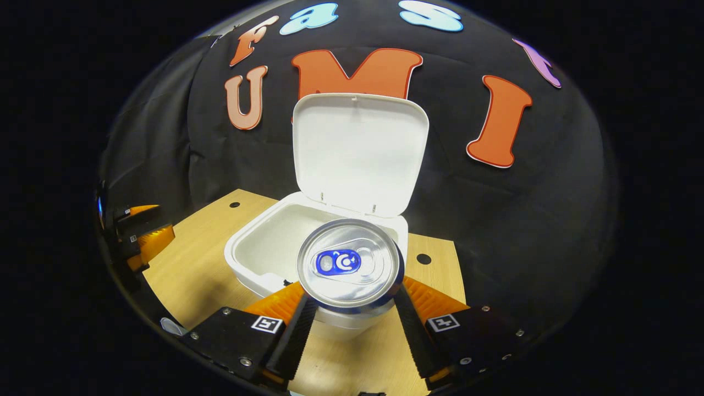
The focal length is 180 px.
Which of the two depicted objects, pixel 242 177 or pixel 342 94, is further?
pixel 242 177

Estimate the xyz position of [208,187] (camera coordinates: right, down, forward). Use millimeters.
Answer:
(-748, -91, 674)

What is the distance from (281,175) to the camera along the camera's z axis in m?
0.623

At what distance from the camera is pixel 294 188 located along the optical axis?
64.0 centimetres

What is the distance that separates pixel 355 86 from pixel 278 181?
49.1cm

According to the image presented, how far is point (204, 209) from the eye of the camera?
59.2cm

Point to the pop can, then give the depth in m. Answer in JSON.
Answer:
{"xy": [348, 264], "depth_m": 0.099}

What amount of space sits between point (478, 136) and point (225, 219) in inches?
34.90

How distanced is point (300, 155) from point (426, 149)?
1.006 ft

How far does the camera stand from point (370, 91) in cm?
33.5

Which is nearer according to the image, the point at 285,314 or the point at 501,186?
the point at 285,314

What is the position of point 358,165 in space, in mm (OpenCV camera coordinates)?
(8, -56, 232)

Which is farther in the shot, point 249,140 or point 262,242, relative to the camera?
point 249,140

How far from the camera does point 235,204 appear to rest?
67.2 centimetres

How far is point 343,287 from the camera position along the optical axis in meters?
0.094

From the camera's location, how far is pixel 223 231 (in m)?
0.500

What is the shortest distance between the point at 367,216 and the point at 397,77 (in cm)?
35.4

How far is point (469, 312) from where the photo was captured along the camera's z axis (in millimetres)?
60
